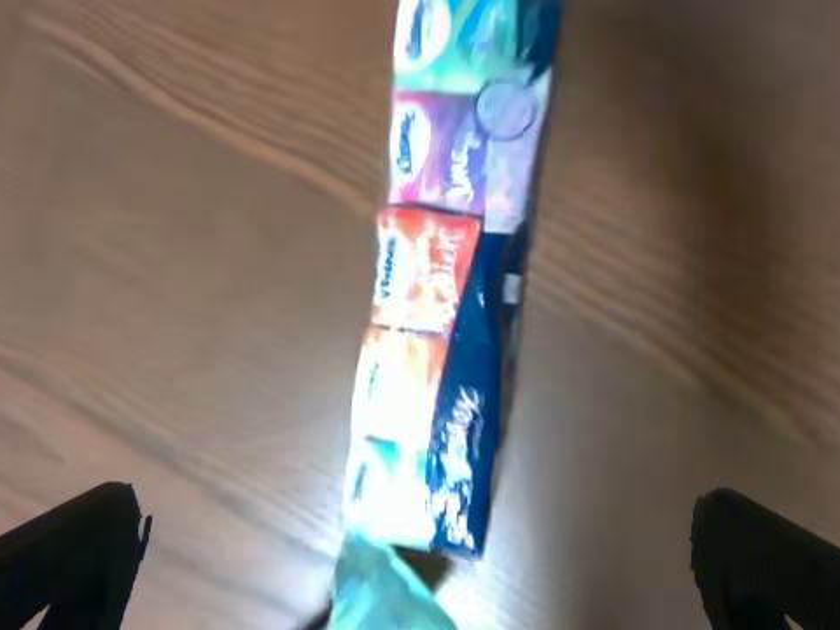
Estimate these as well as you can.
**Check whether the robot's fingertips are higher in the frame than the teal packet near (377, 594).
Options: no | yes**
yes

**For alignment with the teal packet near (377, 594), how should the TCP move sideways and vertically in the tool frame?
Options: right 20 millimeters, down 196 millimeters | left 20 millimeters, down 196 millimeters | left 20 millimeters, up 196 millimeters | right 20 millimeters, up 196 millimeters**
left 20 millimeters, down 196 millimeters

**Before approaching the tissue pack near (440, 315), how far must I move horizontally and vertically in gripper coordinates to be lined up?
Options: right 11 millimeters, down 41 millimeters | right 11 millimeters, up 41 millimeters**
right 11 millimeters, down 41 millimeters

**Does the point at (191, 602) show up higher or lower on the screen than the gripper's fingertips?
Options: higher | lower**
lower

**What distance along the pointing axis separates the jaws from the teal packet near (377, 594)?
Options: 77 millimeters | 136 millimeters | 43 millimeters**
136 millimeters

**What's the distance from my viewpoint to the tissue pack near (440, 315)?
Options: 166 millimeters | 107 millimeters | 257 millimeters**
257 millimeters

